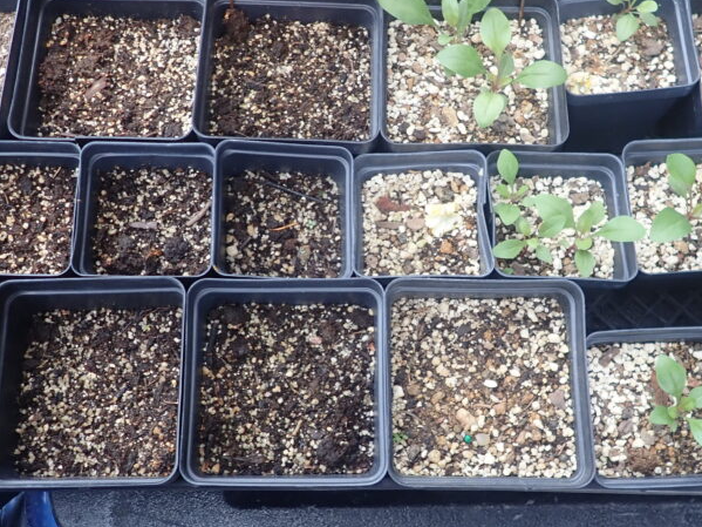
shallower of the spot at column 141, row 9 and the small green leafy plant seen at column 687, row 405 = the small green leafy plant seen at column 687, row 405
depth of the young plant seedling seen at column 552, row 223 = 18 inches
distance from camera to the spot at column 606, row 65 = 20 inches
